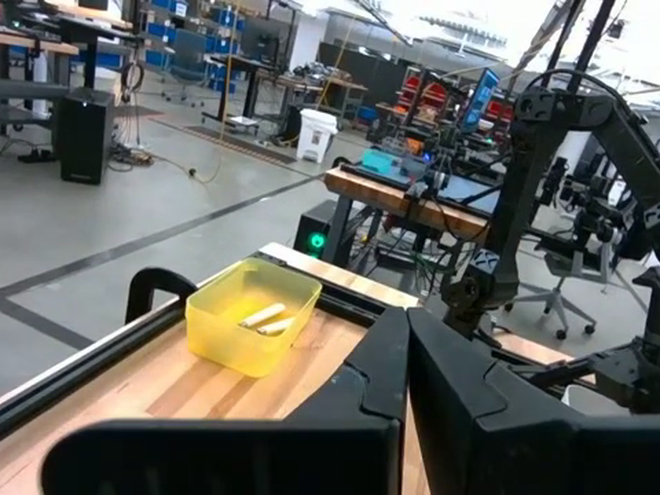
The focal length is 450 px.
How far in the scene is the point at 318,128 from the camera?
5.370 m

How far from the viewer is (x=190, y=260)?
2.704 m

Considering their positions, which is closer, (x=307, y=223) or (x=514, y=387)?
(x=514, y=387)

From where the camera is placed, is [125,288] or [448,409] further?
[125,288]

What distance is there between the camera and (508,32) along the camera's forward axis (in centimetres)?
466.4

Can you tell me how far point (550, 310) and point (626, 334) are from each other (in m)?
0.603

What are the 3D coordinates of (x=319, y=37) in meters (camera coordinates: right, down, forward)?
(-0.115, -2.514, 5.369)

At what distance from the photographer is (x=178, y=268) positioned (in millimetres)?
2566

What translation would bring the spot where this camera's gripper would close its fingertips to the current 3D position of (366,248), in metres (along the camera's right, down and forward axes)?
(0.211, -0.016, 2.654)

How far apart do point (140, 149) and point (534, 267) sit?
3.710 meters

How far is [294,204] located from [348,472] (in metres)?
4.140

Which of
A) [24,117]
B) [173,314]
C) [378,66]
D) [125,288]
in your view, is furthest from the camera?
[378,66]

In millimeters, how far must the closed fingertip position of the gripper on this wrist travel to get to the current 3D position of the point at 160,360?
499

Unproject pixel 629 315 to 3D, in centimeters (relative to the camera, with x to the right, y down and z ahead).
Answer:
(246.4, 56.1, 345.0)

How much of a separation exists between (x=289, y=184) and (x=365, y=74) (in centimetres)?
177.9

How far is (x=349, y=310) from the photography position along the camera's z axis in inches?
29.13

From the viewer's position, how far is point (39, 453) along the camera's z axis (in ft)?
1.321

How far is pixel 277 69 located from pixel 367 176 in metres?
4.039

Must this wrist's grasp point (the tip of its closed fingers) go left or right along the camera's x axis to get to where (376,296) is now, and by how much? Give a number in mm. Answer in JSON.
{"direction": "right", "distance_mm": 66}

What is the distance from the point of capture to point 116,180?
140.65 inches

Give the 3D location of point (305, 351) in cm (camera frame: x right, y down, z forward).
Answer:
(-3.3, 14.6, 63.1)

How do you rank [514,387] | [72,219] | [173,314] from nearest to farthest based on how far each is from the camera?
[514,387] < [173,314] < [72,219]

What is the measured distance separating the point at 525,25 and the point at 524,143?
16.059ft

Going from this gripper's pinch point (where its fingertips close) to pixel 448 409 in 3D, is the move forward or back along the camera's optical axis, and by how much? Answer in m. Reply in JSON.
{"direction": "back", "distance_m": 0.040}

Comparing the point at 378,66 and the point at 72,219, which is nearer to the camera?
the point at 72,219

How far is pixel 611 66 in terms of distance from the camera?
4433 mm

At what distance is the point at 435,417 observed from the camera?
7.6cm
